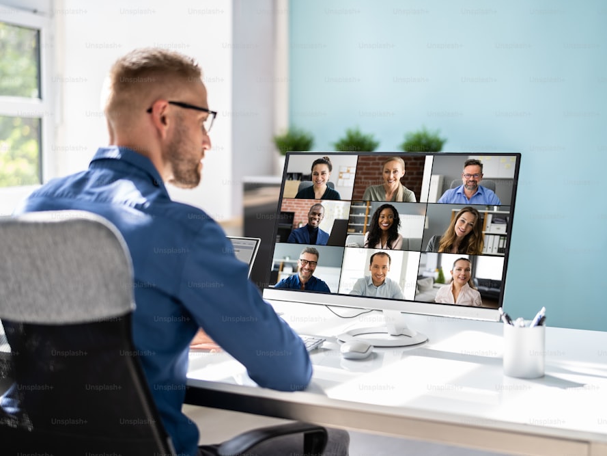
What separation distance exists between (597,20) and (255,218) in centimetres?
207

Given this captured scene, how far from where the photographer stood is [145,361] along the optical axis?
127 centimetres

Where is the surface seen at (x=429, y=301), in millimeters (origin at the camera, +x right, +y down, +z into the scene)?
(319, 188, 1838)

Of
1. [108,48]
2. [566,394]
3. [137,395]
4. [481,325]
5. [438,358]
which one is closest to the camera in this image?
[137,395]

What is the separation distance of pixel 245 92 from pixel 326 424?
10.3 ft

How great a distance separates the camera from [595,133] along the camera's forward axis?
373 centimetres

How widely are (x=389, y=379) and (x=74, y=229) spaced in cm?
82

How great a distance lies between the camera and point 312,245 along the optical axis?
202 cm

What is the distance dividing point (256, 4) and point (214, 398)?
129 inches

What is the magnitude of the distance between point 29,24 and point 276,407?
3.13 meters

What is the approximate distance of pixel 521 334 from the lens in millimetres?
1552

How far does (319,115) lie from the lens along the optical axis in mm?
4445

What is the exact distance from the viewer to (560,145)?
3811mm

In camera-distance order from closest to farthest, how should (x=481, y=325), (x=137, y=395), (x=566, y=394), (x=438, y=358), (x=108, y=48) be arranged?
(x=137, y=395) → (x=566, y=394) → (x=438, y=358) → (x=481, y=325) → (x=108, y=48)

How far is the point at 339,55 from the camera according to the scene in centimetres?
436

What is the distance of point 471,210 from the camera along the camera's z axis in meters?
1.86

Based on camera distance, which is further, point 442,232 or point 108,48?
point 108,48

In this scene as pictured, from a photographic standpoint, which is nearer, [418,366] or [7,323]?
[7,323]

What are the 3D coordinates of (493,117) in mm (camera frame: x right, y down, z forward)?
(1047, -604, 3967)

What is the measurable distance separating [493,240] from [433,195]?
199mm

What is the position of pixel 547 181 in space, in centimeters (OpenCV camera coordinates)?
(130, -25, 384)

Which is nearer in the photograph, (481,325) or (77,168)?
(481,325)

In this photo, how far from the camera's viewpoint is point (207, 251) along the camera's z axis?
1.29 metres
